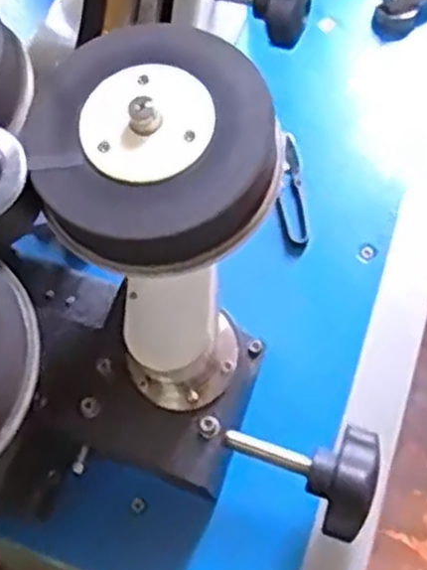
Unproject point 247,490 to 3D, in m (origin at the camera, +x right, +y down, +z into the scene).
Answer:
(0.022, 0.134, 0.544)

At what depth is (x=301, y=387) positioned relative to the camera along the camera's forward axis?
57.5 centimetres

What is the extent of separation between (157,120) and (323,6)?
1.189 feet

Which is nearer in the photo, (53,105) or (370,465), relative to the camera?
(53,105)

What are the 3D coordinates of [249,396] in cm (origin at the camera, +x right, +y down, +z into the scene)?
(2.6, 7.7, 57.2)

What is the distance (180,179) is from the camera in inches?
15.40

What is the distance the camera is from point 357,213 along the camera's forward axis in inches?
23.97

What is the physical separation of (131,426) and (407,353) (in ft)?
0.687

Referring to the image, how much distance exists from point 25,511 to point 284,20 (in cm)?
38.8

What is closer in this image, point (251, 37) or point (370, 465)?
point (370, 465)

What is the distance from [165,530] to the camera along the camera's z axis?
0.546 m

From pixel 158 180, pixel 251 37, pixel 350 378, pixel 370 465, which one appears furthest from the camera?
pixel 251 37

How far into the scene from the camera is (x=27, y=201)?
402 mm

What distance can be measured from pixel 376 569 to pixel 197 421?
30.3 centimetres

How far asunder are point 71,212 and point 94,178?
0.83 inches

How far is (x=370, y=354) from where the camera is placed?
57.8 centimetres

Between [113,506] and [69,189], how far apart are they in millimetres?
252

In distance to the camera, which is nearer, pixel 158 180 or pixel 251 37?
pixel 158 180

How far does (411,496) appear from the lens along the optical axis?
0.734m

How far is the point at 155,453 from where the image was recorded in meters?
0.504

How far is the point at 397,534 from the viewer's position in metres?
0.719

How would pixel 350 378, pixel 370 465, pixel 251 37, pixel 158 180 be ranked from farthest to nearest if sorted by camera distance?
pixel 251 37, pixel 350 378, pixel 370 465, pixel 158 180

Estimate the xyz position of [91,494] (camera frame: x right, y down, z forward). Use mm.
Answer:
(-83, 139, 550)
